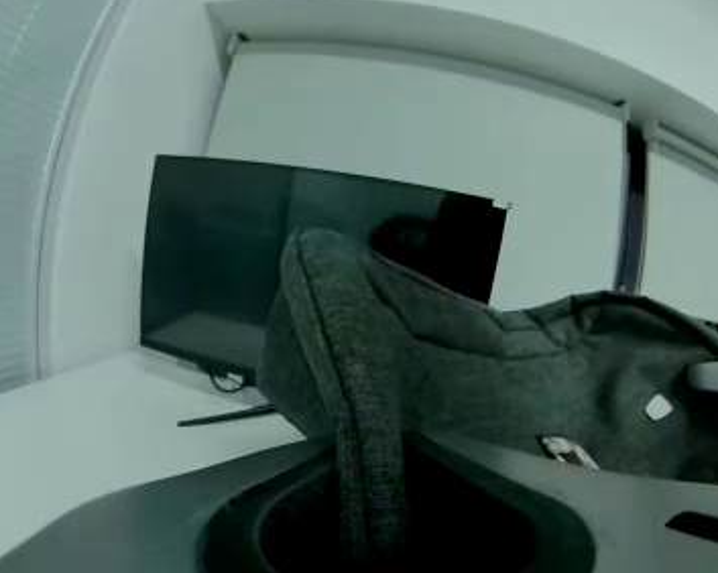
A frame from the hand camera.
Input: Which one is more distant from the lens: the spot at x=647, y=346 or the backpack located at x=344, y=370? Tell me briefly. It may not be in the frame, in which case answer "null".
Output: The spot at x=647, y=346 is the more distant one.
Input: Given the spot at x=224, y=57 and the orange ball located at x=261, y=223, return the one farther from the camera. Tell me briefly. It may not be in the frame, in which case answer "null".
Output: null
